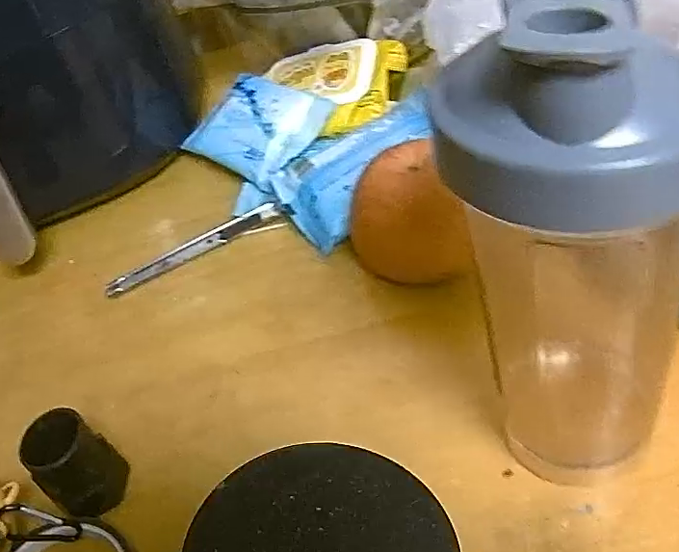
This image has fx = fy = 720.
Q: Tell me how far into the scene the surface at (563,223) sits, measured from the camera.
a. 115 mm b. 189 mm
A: b.
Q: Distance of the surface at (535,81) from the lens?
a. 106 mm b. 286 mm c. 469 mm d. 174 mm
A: d.
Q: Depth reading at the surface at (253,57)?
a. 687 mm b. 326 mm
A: a.
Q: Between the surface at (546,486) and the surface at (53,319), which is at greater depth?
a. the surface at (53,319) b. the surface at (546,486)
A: a.
